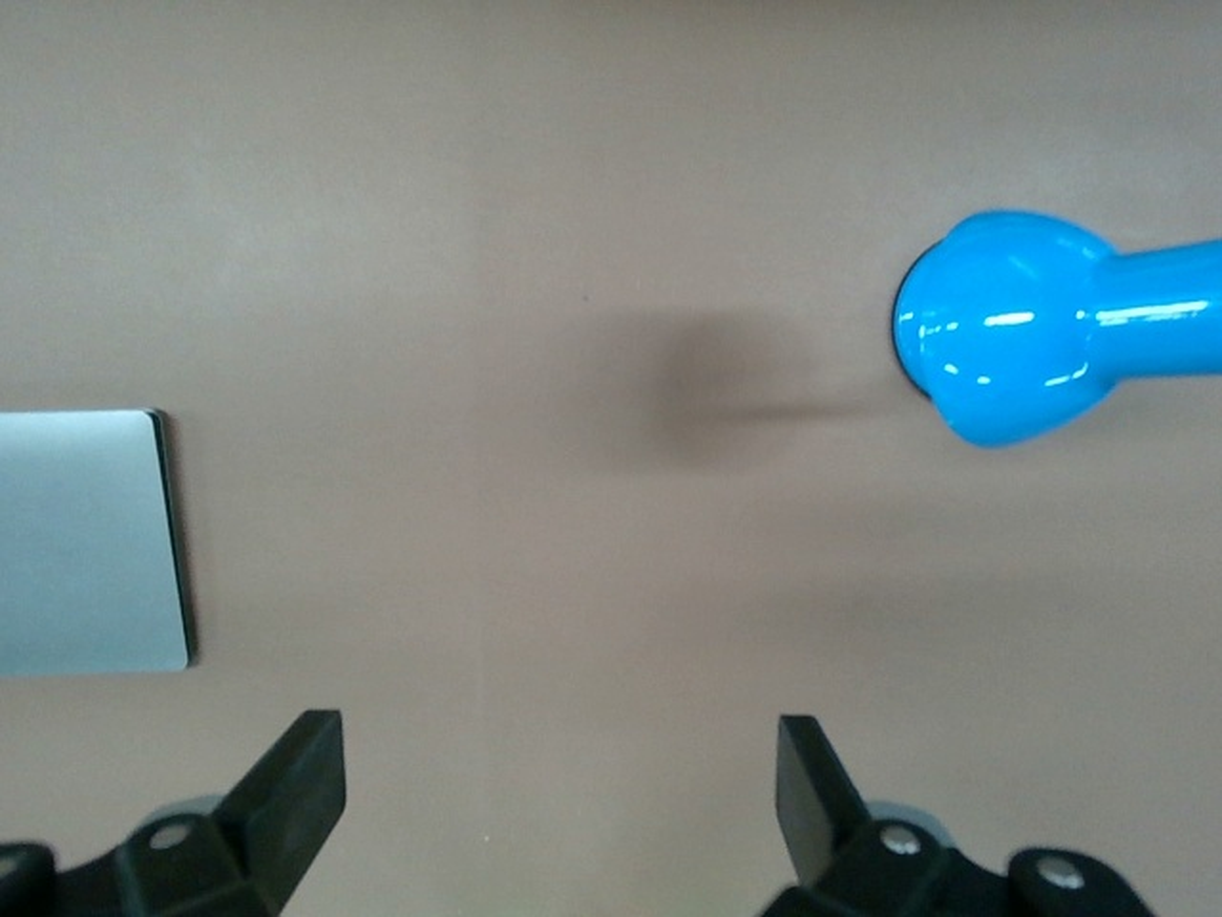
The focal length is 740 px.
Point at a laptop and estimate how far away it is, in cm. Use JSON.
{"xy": [86, 545], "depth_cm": 57.5}
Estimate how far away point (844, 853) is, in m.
0.10
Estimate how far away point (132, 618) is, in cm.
58.7
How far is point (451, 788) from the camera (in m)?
0.63
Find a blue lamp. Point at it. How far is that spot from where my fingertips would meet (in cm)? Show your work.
Where the fingertips would meet: at (567, 730), depth ≈ 16.4 cm
Blue lamp: at (1041, 331), depth ≈ 32.3 cm
Forward = object depth - fingertip depth = 32.3 - 16.4 = 15.9 cm
Right of the fingertips ≈ 19.8 cm
Down from the fingertips ≈ -11.7 cm
Distance = √(forward² + right² + down²) = √(15.9² + 19.8² + (-11.7)²) = 28.0 cm
